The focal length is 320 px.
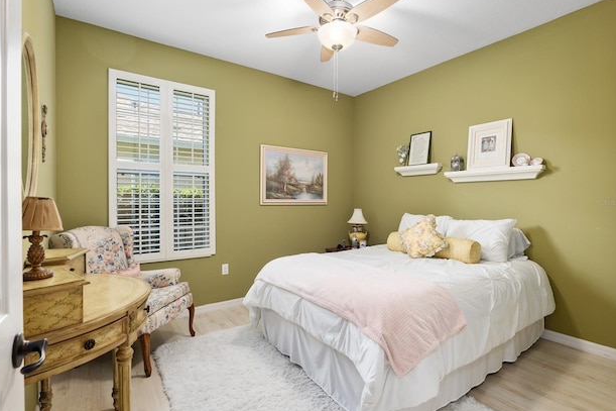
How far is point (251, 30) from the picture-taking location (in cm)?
310

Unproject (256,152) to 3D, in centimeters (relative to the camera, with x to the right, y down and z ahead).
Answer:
(-64, -66, 402)

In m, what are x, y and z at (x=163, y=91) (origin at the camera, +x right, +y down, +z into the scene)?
(-1.51, -1.20, 3.39)

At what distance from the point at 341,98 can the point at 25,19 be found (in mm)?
3817

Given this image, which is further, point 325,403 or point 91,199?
point 91,199

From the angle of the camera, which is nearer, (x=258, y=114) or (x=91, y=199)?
(x=91, y=199)

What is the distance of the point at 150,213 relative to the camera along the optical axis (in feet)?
10.9

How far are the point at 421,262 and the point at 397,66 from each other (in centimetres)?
243

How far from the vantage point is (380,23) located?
292cm

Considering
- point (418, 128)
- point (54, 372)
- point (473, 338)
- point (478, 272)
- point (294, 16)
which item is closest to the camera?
point (54, 372)

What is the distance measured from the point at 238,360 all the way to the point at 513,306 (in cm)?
214

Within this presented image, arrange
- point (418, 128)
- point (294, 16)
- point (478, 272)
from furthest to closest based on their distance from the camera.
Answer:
point (418, 128) → point (294, 16) → point (478, 272)

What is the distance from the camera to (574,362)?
2533 mm

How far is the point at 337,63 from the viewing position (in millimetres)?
3784

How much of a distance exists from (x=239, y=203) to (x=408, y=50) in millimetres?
2581

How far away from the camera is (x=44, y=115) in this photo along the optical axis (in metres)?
2.19

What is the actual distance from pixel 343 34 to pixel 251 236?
2.54 metres

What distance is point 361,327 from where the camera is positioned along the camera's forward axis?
5.73ft

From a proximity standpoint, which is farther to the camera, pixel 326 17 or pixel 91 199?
pixel 91 199

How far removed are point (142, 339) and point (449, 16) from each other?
12.0ft

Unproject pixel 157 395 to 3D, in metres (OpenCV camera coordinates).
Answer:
(-0.98, 1.24, 2.13)

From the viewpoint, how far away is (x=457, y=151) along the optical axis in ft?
11.8

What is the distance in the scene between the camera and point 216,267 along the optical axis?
3.73 metres
